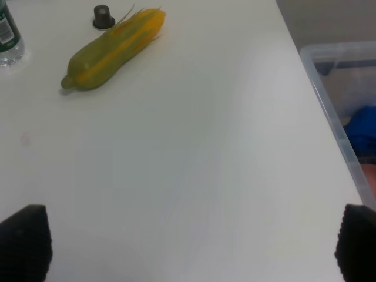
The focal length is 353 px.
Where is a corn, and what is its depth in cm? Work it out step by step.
Position in the image: (112, 48)
Endpoints: (102, 35), (124, 62)
Size in pixels = sqrt((124 - 102)^2 + (62 - 35)^2) = 35 px
Actual size: about 4.8 cm
Depth = focal length * actual size / size in pixels = 353 * 4.8 / 35 = 48.4 cm
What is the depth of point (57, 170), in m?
0.42
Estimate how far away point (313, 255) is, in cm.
36.7
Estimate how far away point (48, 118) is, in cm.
46.6
